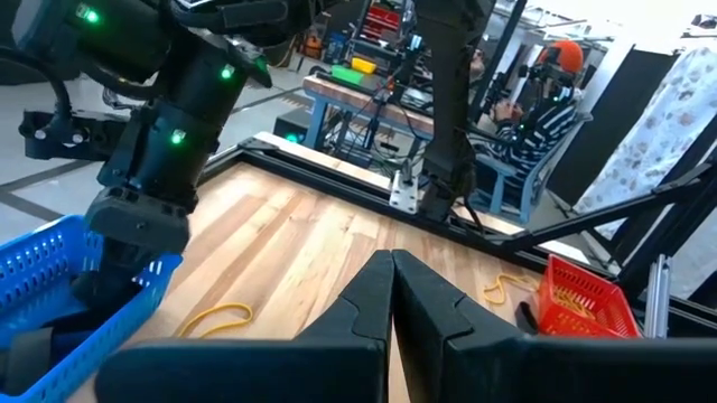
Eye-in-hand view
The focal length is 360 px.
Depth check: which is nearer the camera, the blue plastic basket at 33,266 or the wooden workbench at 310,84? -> Going with the blue plastic basket.
